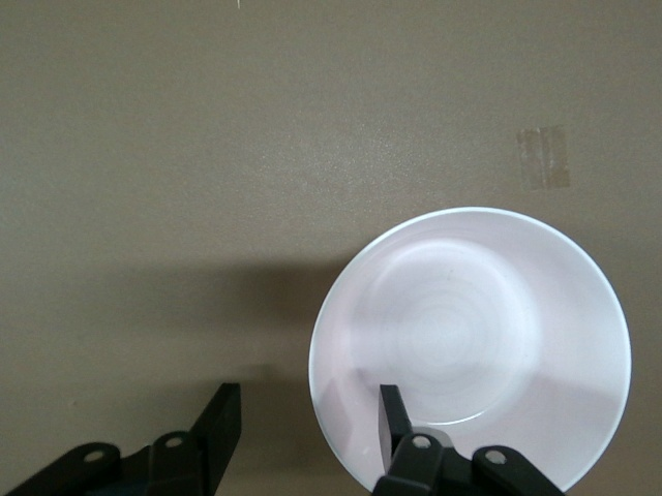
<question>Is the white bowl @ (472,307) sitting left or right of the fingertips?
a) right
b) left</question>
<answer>a</answer>
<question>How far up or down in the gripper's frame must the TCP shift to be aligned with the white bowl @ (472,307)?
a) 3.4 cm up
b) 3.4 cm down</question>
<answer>a</answer>
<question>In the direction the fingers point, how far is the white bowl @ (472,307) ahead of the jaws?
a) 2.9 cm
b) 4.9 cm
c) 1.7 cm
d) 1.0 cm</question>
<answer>a</answer>
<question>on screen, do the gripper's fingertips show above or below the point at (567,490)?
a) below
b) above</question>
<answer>b</answer>
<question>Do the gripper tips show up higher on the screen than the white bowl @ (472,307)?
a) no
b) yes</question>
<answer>a</answer>
